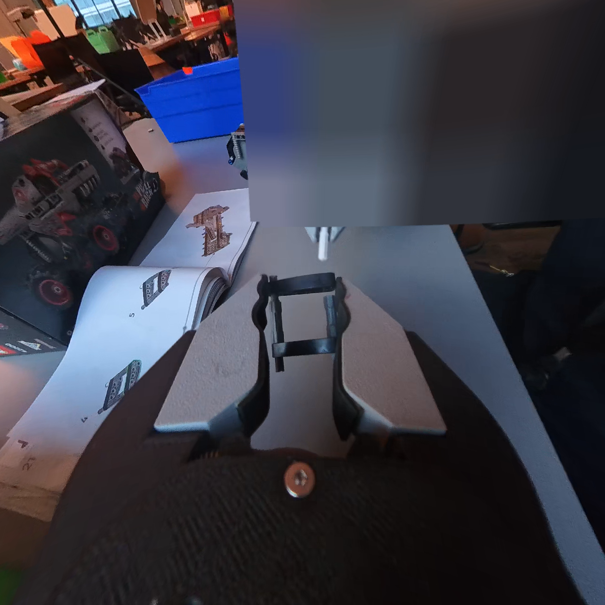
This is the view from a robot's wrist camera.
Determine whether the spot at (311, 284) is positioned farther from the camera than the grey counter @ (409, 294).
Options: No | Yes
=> No
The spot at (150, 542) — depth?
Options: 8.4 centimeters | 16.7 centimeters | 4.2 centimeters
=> 4.2 centimeters
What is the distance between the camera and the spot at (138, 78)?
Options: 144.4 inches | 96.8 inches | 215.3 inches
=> 96.8 inches
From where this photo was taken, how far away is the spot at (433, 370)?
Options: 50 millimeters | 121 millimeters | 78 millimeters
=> 78 millimeters
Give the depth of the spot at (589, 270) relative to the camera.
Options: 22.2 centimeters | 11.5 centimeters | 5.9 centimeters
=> 22.2 centimeters
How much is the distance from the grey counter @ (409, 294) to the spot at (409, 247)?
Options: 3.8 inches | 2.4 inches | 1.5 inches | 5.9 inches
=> 2.4 inches
